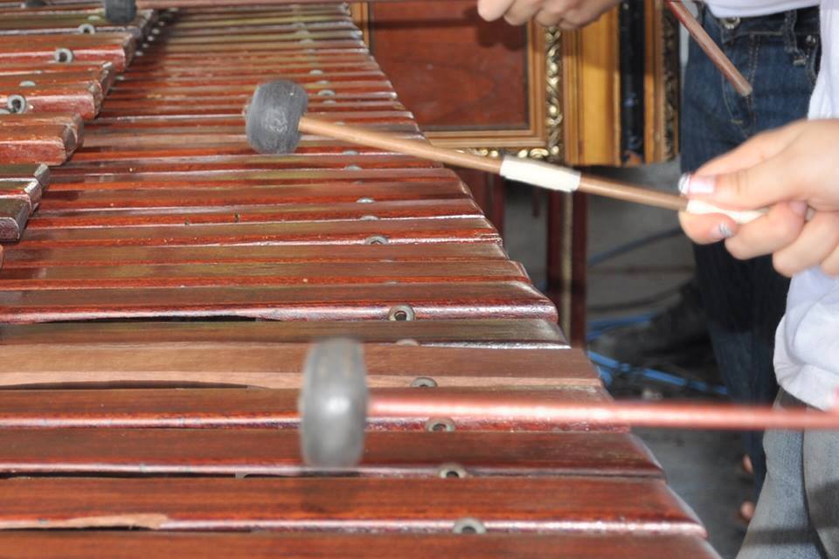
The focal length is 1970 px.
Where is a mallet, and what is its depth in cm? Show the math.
Position in the image: (292, 118)
Opposite edges: (250, 111), (764, 212)
Apparent span = √((764 - 250)² + (212 - 111)²) = 524 px
True span ≈ 25.6 cm
Depth = focal length × true span / apparent span = 1970 × 25.6 / 524 = 96.2 cm
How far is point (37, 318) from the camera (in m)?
1.03
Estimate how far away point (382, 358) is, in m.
0.95
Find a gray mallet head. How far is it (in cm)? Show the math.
Position in the image: (334, 404)
Opposite edges: (330, 467), (337, 338)
Apparent span = √((337 - 330)² + (467 - 338)²) = 129 px
True span ≈ 4.7 cm
Depth = focal length × true span / apparent span = 1970 × 4.7 / 129 = 71.8 cm
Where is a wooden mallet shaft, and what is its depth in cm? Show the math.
Position in the image: (495, 166)
Opposite edges: (301, 124), (686, 205)
Apparent span = √((686 - 301)² + (205 - 124)²) = 393 px
True span ≈ 18.2 cm
Depth = focal length × true span / apparent span = 1970 × 18.2 / 393 = 91.2 cm
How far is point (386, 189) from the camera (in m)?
1.23
